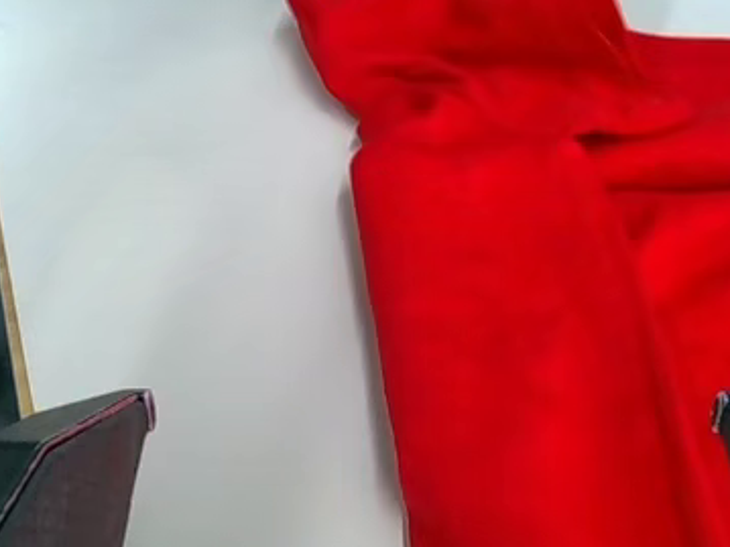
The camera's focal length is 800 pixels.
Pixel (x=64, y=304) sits 24.1 centimeters from the camera.
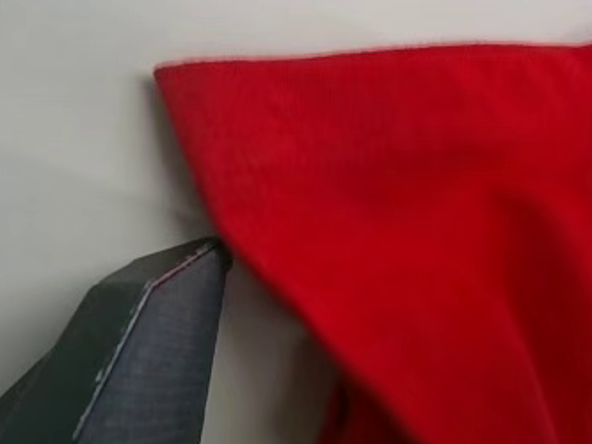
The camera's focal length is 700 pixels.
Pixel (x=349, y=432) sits 9.4 centimeters from the camera.
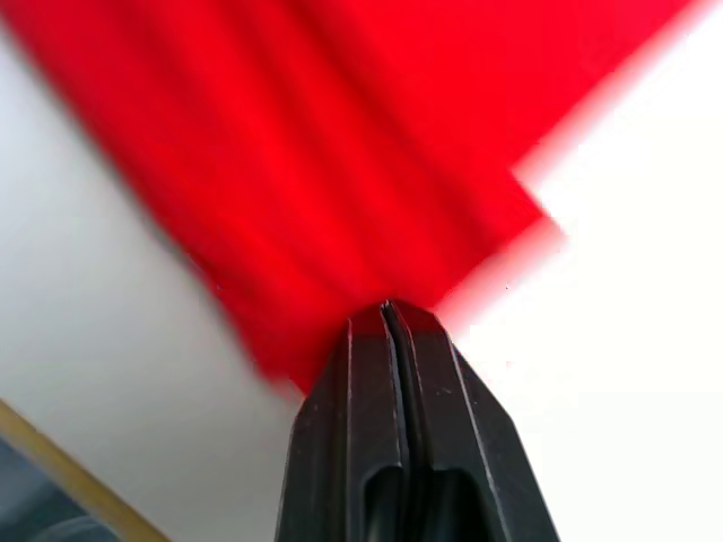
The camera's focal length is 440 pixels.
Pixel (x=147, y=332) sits 9.3 centimeters from the camera.
